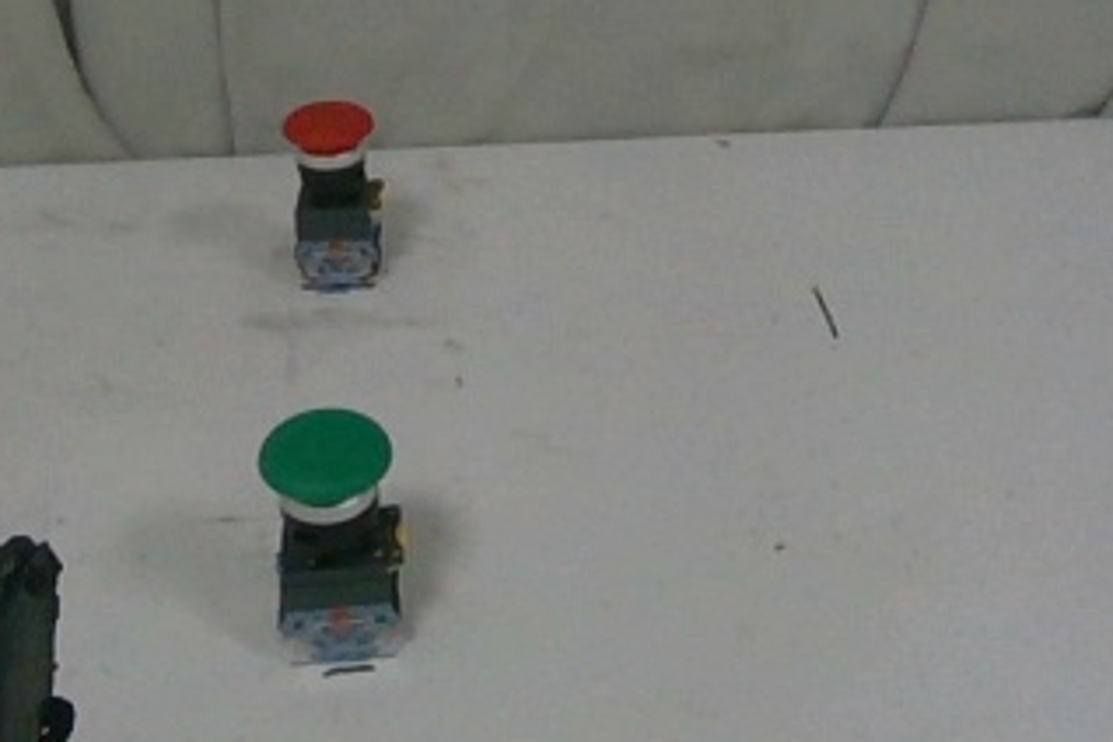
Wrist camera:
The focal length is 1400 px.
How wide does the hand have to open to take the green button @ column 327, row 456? 3.6 centimetres
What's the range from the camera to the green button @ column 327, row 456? 39.2 centimetres
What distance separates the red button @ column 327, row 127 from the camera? 57.8 centimetres
